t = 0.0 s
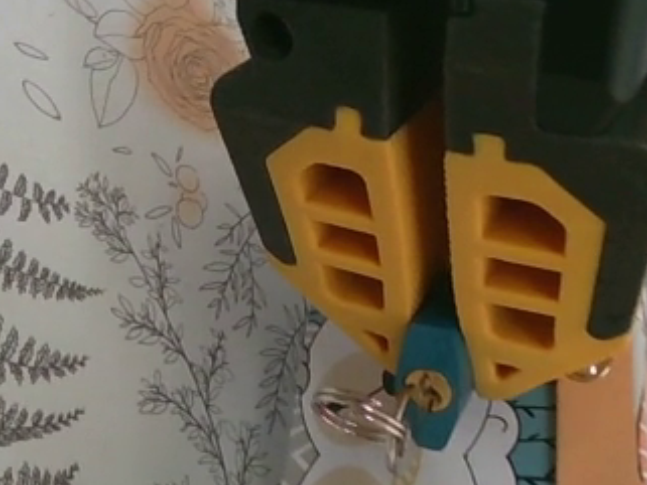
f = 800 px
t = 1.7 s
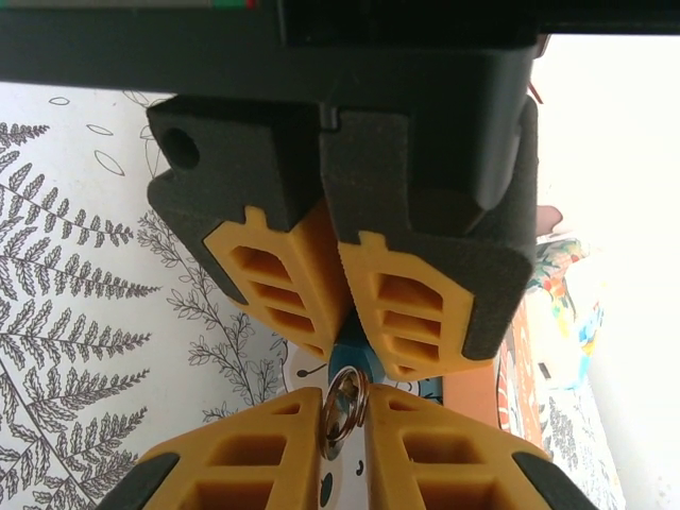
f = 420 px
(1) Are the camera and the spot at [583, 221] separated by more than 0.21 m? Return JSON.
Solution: {"result": true}
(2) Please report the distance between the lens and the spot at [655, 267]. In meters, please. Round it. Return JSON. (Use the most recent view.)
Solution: {"result_m": 0.48}
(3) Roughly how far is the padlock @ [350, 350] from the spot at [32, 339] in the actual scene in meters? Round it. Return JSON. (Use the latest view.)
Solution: {"result_m": 0.10}
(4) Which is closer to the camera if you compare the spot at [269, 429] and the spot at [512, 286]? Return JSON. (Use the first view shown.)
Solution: {"result": "spot at [512, 286]"}
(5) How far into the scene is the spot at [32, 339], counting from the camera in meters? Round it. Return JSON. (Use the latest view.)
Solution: {"result_m": 0.13}
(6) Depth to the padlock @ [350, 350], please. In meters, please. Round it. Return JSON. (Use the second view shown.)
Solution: {"result_m": 0.09}
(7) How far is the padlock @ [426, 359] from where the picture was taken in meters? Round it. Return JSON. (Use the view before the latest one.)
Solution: {"result_m": 0.13}
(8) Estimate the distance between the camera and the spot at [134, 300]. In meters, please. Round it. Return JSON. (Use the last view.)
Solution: {"result_m": 0.15}
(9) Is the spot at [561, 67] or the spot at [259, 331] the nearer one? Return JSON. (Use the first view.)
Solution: {"result": "spot at [561, 67]"}
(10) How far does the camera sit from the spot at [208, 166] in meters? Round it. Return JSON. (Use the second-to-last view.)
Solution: {"result_m": 0.24}
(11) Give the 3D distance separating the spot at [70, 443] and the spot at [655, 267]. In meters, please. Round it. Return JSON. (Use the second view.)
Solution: {"result_m": 0.57}
